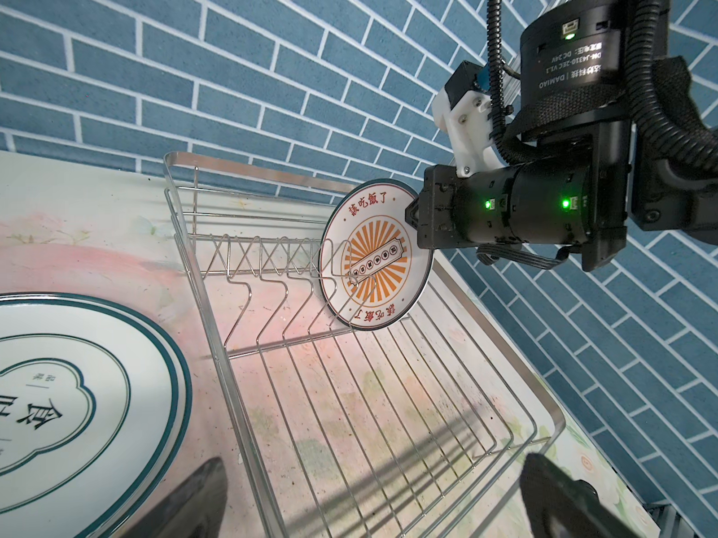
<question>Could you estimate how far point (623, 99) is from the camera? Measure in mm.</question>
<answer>Roughly 168 millimetres.</answer>
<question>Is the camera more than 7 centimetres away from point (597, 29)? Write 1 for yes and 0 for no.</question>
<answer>1</answer>
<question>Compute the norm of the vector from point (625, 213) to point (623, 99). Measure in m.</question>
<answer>They're about 0.060 metres apart.</answer>
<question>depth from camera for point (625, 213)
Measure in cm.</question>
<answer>That's 18.1 centimetres.</answer>
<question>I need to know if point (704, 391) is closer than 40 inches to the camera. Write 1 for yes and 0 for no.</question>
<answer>1</answer>
